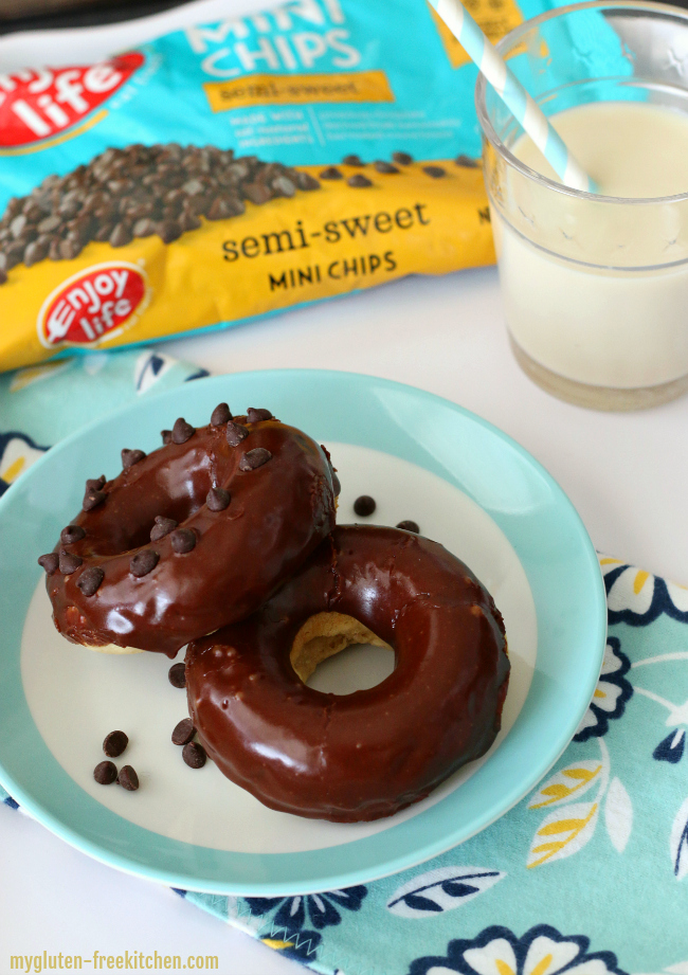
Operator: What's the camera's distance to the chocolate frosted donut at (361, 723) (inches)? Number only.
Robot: 12.9
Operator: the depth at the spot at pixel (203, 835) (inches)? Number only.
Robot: 13.5
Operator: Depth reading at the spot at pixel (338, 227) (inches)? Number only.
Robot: 18.8
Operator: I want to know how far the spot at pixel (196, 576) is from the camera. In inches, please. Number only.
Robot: 13.0
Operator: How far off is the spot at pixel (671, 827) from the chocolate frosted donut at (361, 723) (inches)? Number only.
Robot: 3.4
